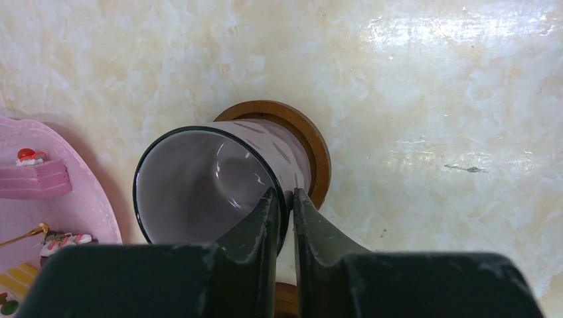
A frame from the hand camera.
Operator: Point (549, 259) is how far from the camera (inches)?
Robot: Maybe 7.7 inches.
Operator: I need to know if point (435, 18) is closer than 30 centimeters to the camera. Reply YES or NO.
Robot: YES
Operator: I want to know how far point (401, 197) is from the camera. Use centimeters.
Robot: The camera is 21.3 centimeters from point (401, 197).
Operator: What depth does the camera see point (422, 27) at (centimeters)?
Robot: It's about 18.5 centimeters away.
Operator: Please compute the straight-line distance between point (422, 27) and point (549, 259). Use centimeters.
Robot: That's roughly 18.0 centimeters.
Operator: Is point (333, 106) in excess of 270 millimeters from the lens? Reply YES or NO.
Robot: NO
